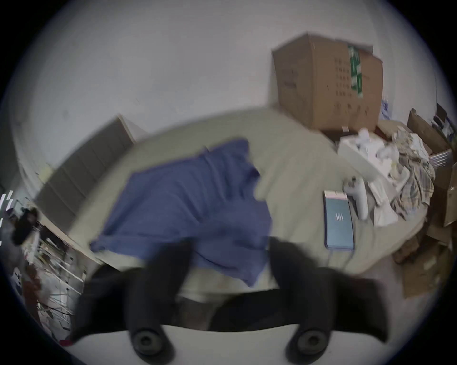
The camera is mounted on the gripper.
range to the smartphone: 0.22 m.
